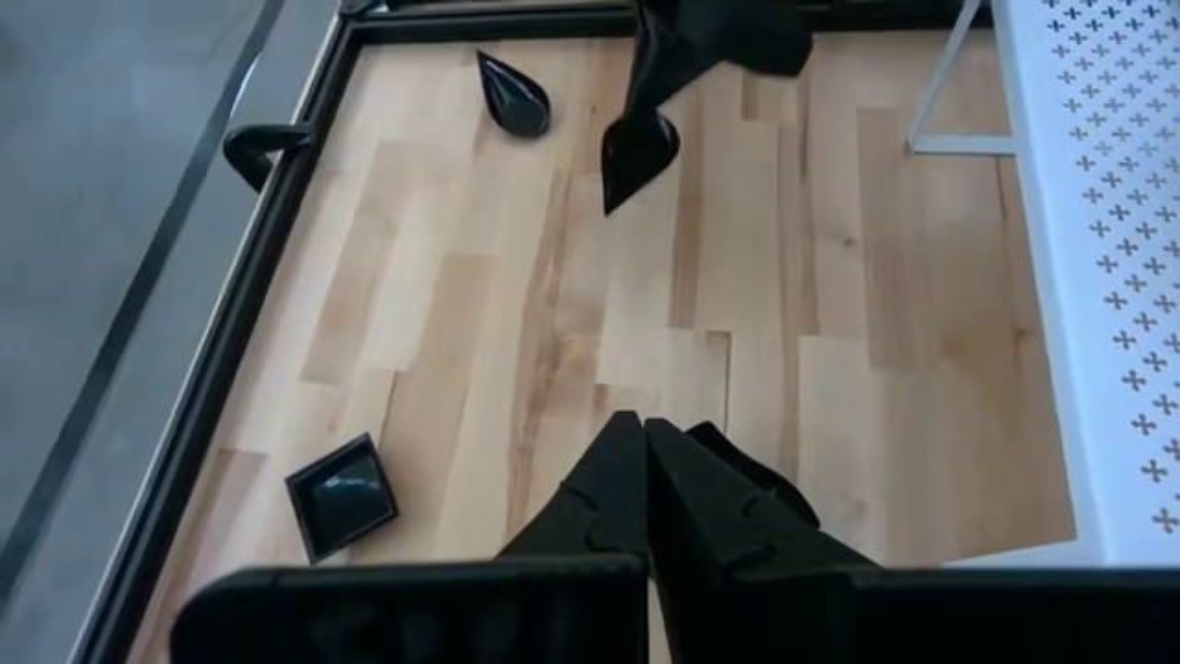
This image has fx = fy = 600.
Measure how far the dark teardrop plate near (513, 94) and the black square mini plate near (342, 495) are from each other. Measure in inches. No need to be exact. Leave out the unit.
13
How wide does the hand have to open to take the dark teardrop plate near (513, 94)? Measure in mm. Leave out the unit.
44
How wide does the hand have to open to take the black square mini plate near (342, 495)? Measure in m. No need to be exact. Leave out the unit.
0.06
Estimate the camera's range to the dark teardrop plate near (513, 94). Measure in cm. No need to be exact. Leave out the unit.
50
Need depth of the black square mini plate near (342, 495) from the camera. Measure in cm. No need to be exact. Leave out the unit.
38
